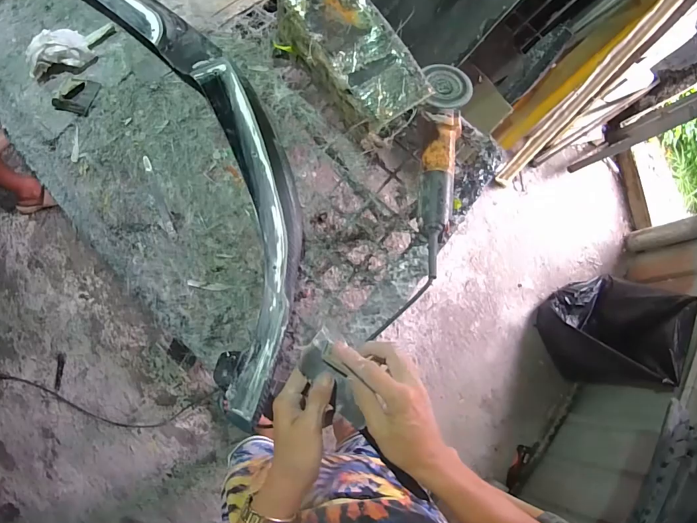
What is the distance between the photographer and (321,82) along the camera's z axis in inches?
24.10

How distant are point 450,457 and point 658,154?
2.85 meters

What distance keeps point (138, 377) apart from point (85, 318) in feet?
0.92

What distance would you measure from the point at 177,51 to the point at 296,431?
627 mm

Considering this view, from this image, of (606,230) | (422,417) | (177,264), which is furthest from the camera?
(606,230)

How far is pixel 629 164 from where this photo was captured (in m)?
2.02

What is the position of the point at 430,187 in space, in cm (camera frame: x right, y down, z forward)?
(12.3, -11.1, 59.6)

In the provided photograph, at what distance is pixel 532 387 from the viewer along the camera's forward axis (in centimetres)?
162.4

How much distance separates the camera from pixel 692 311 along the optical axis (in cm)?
120.4

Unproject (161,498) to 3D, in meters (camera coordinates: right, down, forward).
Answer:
(-0.674, 0.844, 1.158)

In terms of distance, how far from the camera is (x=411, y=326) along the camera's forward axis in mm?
1527

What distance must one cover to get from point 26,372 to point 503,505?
4.947 ft

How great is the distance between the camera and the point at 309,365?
0.39 metres

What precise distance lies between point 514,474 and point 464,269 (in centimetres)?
95.9

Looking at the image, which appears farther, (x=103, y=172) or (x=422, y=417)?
(x=103, y=172)

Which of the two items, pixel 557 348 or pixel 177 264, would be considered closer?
pixel 177 264

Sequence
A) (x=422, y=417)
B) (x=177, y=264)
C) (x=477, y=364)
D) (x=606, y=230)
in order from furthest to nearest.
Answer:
(x=606, y=230), (x=477, y=364), (x=177, y=264), (x=422, y=417)

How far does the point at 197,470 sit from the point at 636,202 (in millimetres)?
2604

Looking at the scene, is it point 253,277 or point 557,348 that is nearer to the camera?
point 253,277

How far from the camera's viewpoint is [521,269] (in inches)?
69.02

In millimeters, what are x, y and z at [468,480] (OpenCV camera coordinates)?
(119, 220, 351)

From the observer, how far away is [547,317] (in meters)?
1.68

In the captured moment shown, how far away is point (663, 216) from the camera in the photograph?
202.2cm
